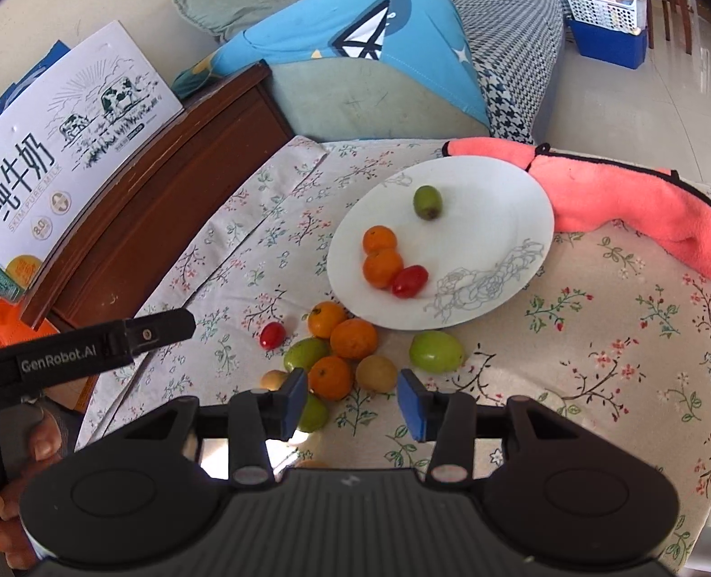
* **spatial distance point (254, 274) to the flower-printed tablecloth at (580, 336):** 33cm
* **the grey rose drawing at (484, 282) depth estimate:** 23cm
* **measured depth of the dark wooden cabinet at (164, 205):** 39cm
* **distance between the grey rose drawing at (484, 282) and the larger green fruit at (435, 350):** 7cm
